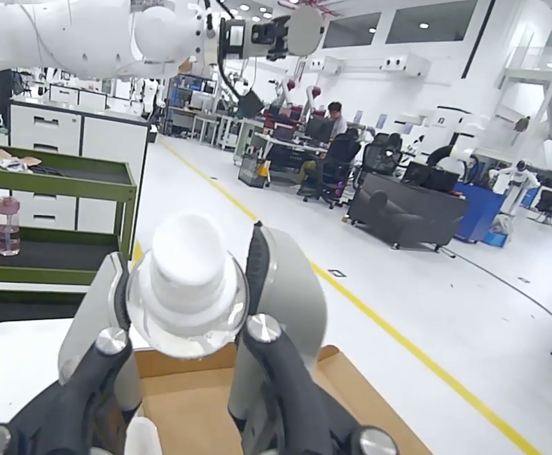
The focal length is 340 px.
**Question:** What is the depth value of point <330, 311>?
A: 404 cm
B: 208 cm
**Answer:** B

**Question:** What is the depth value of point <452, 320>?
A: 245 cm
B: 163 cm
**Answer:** A

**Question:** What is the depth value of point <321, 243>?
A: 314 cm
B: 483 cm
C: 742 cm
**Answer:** A

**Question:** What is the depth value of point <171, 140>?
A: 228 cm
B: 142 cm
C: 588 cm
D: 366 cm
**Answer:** C

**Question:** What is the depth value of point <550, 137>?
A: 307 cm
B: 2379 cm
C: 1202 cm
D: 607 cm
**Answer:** D

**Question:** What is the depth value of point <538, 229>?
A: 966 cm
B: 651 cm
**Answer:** B

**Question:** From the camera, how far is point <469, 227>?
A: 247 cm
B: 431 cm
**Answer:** B

